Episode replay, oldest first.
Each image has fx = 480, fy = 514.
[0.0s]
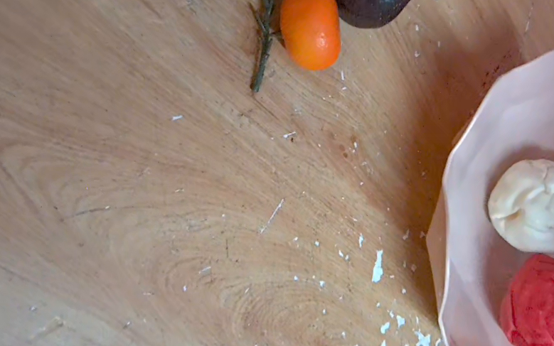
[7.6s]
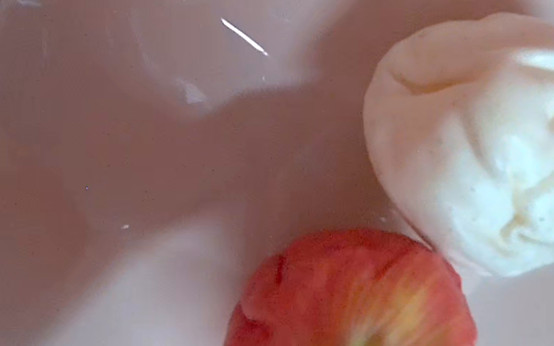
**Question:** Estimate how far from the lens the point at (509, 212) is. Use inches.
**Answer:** 4 inches or so.

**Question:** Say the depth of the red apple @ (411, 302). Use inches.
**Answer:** Maybe 4 inches.

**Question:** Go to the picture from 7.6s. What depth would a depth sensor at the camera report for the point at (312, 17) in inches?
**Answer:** Somewhere near 6 inches.

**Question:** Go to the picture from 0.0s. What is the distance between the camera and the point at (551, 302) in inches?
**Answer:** About 12 inches from the camera.

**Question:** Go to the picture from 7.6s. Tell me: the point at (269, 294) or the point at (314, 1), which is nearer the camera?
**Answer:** The point at (269, 294) is nearer.

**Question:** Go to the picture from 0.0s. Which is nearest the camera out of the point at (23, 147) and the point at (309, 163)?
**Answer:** The point at (23, 147) is closest.

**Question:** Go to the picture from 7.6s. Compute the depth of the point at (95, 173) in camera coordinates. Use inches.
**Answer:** Close to 5 inches.

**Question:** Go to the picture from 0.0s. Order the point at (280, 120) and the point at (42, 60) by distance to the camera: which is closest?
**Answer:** Looks like the point at (42, 60).

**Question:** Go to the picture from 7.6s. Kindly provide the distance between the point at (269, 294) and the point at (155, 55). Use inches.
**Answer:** roughly 3 inches

